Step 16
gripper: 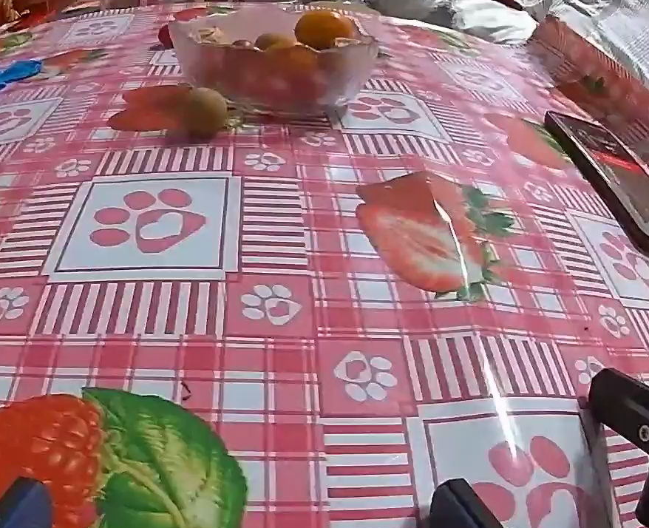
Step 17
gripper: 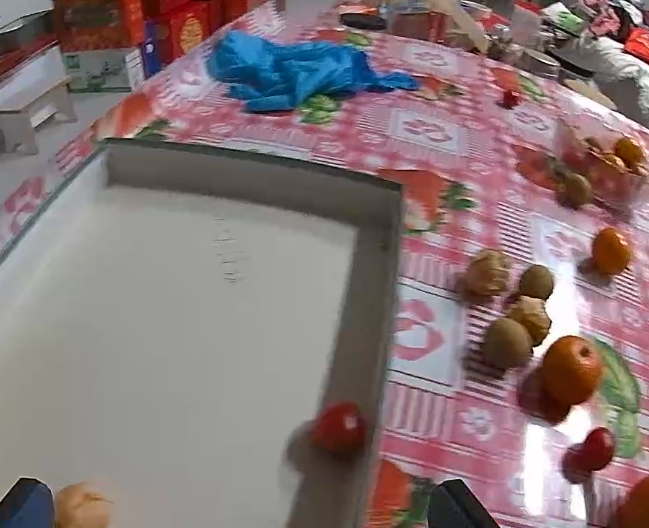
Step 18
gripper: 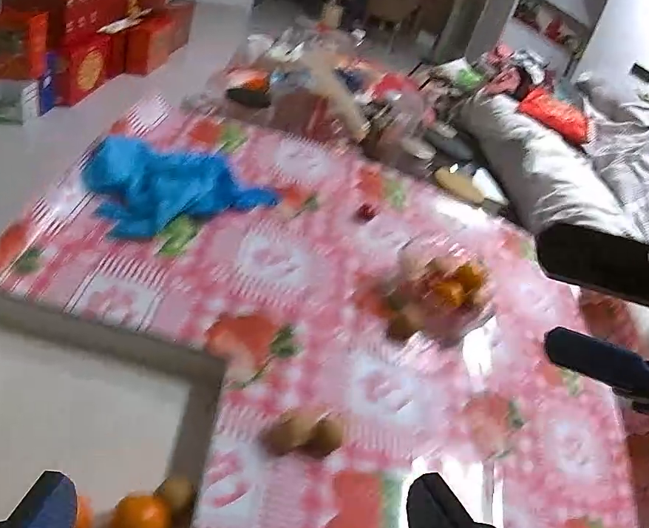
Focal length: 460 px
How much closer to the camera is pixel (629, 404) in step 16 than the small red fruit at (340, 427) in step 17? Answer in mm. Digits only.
59

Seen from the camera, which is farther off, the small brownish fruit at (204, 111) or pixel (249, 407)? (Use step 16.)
small brownish fruit at (204, 111)

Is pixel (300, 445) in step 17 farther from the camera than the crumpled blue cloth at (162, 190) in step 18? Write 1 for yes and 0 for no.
0

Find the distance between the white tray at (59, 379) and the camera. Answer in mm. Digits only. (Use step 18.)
287

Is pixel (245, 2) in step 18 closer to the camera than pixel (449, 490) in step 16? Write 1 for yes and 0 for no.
0

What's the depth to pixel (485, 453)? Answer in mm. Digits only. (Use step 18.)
379

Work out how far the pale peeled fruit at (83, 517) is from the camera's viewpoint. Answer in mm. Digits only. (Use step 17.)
130

